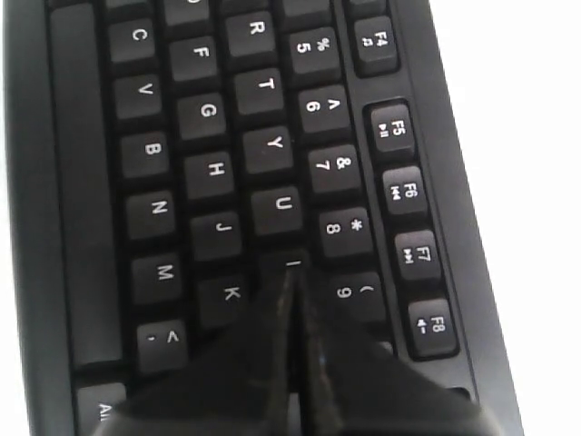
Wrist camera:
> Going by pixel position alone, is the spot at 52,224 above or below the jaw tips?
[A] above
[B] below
[A] above
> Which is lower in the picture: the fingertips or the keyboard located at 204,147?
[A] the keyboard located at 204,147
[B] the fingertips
[B] the fingertips
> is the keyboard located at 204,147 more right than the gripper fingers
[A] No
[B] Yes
[A] No
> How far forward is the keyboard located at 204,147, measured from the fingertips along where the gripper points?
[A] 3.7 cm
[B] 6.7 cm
[A] 3.7 cm
